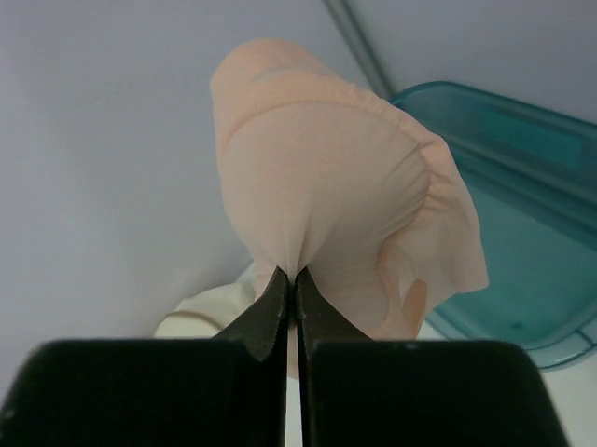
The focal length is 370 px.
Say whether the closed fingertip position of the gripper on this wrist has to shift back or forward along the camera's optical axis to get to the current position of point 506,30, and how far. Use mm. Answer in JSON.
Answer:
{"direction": "forward", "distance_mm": 192}

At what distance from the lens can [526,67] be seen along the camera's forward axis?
1.181 feet

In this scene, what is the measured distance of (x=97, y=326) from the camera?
574mm

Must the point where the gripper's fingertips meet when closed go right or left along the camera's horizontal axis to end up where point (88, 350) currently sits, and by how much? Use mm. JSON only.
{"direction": "left", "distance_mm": 18}

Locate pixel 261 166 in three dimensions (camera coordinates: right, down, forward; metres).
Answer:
(-0.014, -0.023, 0.142)

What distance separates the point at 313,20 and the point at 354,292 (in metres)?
0.461

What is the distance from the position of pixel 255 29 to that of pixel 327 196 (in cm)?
40.9

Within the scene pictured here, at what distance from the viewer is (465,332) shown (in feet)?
1.291

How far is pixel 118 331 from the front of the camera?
59.8cm

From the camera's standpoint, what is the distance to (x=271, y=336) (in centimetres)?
8.0

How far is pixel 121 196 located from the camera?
48.9cm

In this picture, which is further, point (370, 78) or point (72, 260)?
point (370, 78)

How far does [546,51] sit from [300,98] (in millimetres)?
311

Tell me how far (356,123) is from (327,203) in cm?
3.3

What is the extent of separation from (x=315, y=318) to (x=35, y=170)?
464mm

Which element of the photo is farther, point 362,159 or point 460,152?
point 460,152

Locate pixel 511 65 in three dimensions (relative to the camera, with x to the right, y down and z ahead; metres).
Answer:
(0.222, -0.164, 0.373)

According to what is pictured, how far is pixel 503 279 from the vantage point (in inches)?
15.95

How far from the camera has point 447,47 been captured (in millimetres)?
425

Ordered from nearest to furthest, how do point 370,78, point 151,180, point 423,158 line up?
point 423,158 → point 151,180 → point 370,78

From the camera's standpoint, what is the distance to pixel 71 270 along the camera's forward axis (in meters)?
0.507

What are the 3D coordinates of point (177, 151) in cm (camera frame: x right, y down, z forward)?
(-16.2, -10.0, 49.7)

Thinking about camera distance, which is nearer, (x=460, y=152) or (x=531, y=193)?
(x=531, y=193)

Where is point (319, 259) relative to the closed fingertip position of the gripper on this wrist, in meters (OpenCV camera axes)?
(0.011, -0.006, 0.001)

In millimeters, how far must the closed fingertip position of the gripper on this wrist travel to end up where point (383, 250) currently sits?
41

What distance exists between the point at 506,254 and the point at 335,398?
0.453m

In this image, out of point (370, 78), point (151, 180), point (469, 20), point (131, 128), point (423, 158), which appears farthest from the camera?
point (370, 78)
